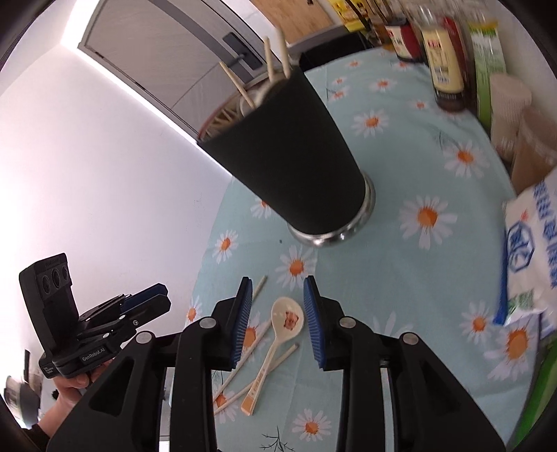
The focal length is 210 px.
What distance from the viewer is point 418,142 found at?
0.21 metres

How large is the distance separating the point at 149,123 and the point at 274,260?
1581 mm

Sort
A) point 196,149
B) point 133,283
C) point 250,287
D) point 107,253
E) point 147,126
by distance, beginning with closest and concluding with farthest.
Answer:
point 250,287, point 107,253, point 133,283, point 147,126, point 196,149

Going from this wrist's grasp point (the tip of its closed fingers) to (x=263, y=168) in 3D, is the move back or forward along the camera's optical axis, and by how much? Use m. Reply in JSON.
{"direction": "forward", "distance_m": 0.026}

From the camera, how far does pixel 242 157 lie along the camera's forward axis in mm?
147

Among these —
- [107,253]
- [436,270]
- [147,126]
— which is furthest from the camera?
[147,126]

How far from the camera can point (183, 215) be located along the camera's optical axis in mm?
1466

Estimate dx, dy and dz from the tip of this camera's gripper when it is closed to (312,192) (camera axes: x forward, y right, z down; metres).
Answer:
(0.048, 0.029, -0.069)

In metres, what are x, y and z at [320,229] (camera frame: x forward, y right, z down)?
(0.224, 0.047, -0.001)

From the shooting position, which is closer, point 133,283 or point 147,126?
point 133,283

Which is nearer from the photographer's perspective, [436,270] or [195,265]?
[436,270]

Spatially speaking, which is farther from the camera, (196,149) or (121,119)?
(196,149)

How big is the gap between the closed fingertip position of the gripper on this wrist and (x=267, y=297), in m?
0.13

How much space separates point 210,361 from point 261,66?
1.29m

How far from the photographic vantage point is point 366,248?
20.3 centimetres

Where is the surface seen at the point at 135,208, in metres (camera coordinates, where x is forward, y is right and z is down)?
(1.175, -0.917, -0.149)

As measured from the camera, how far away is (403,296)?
0.521ft

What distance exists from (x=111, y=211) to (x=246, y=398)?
4.405 ft

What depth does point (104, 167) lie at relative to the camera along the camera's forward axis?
988mm

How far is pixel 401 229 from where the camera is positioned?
7.37 inches

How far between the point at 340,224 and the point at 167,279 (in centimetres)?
141.3

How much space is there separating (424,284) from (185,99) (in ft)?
5.24

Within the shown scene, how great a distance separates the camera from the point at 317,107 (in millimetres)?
140

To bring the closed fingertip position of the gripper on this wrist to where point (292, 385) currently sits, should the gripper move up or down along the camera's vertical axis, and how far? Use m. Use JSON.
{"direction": "down", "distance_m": 0.120}

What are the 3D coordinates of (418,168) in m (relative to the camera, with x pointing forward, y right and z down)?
(0.200, 0.165, -0.073)

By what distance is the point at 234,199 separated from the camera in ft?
1.31

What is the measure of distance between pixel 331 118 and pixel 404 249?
137 mm
